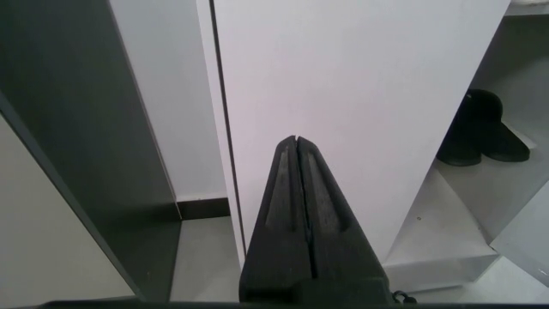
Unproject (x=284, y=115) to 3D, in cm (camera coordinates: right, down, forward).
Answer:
(1.0, -4.0, 25.8)

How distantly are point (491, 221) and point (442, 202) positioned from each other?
0.085 meters

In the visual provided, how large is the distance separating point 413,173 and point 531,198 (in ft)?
0.808

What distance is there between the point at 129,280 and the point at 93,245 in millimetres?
92

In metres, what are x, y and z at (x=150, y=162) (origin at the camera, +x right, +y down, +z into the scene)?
(-0.222, 0.007, 0.508)

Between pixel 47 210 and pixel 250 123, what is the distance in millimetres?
239

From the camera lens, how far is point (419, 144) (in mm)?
297

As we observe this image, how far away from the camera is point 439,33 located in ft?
0.720

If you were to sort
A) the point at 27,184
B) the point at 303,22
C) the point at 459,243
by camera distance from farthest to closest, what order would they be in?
the point at 459,243 → the point at 27,184 → the point at 303,22

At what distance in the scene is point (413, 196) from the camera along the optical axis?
0.352 metres

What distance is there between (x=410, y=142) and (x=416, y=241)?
0.287 metres

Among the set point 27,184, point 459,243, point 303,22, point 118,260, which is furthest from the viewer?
point 459,243

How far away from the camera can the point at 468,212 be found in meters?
0.536

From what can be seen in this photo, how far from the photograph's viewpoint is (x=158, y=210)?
528 mm

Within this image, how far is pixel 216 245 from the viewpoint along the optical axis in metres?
0.628

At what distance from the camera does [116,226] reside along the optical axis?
1.214ft

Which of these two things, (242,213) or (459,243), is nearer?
(242,213)

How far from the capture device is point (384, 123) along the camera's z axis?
274 millimetres

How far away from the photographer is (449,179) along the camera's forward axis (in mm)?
582

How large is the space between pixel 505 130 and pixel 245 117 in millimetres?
396

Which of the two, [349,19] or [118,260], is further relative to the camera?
[118,260]

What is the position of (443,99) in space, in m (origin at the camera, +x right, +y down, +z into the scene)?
(0.159, -0.056, 0.262)

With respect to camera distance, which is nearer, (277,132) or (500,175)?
(277,132)
